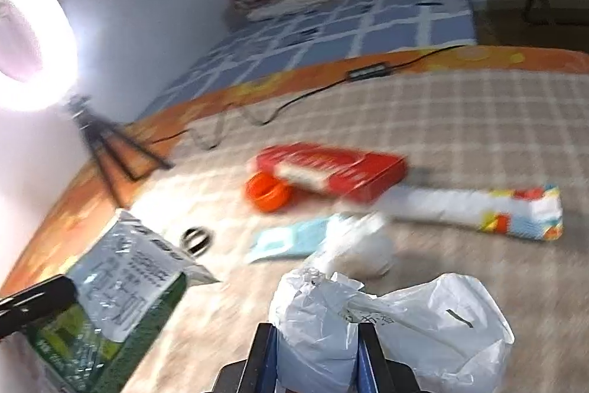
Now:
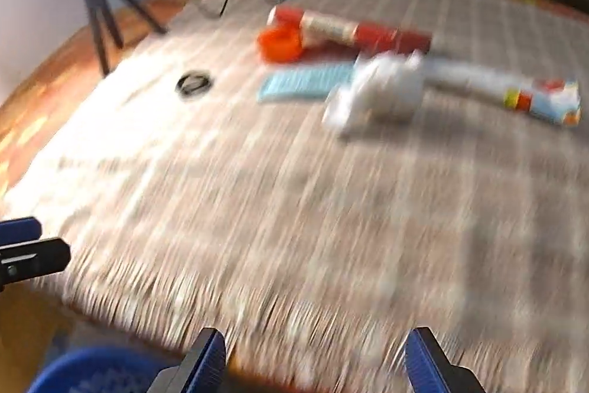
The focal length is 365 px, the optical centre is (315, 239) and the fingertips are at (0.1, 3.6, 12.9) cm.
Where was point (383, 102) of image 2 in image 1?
[354, 266]
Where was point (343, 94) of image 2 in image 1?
[316, 264]
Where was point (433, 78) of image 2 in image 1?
[407, 217]
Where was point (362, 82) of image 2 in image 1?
[330, 253]
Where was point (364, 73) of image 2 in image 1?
[332, 243]
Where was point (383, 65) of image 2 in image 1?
[347, 233]
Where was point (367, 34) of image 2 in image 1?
[337, 186]
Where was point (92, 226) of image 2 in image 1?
[128, 388]
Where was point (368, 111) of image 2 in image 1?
[341, 275]
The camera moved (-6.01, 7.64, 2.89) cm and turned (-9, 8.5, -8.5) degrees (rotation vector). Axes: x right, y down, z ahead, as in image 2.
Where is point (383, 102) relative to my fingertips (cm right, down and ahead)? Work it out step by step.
Same point in image 1: (354, 266)
Lens distortion: too large to triangulate
Depth ≈ 24.4 cm
Right of the camera ≈ 4.9 cm
Down from the camera ≈ -9.8 cm
Offset = (right, down, depth) - fingertips = (4.9, -9.8, 24.4) - (0.1, 3.6, 12.9) = (4.8, -13.4, 11.5) cm
Would closing now pinch that exact spot? no
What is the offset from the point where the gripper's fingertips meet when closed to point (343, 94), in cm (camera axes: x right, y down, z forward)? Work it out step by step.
Same point in image 1: (316, 264)
Lens distortion: too large to triangulate
Depth ≈ 25.0 cm
Right of the camera ≈ 2.0 cm
Down from the camera ≈ -10.6 cm
Offset = (right, down, depth) - fingertips = (2.0, -10.6, 25.0) - (0.1, 3.6, 12.9) = (1.9, -14.2, 12.1) cm
Would closing now pinch that exact spot? no
